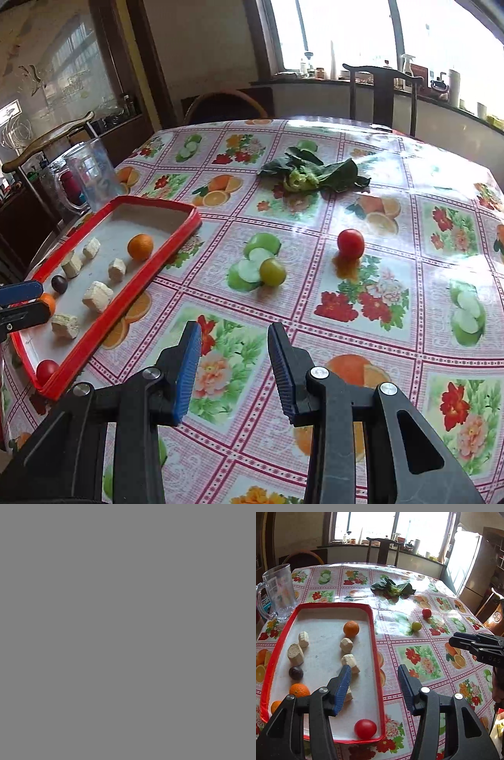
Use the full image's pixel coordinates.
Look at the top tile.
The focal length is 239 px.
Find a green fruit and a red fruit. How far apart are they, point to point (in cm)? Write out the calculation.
Green fruit: pixel (272, 272), depth ≈ 22.3 cm
Red fruit: pixel (350, 243), depth ≈ 22.5 cm
Offset in the image plane ≈ 9.0 cm
Depth offset = 22.5 - 22.3 = 0.2 cm
Total distance = sqrt(offset in the image plane^2 + depth offset^2) = sqrt(9.0^2 + 0.2^2) = 9.0 cm
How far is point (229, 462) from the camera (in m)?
0.132
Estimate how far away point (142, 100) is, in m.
1.298
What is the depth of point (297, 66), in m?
1.131
